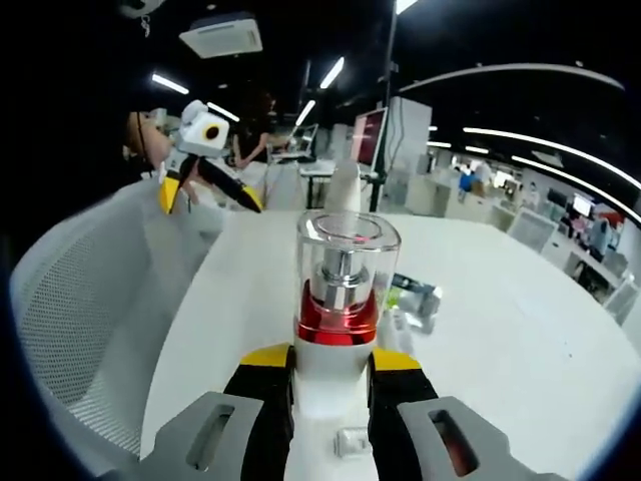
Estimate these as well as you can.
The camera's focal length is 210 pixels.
Looking at this photo, what's the depth of point (299,425)? Reply in plain English.
Point (299,425) sits about 5.2 inches away.
depth from camera for point (201,218)
Reply in plain English.
Depth: 15.5 inches.
1 inch — is point (355,308) closer than that to the camera? (yes/no)
no
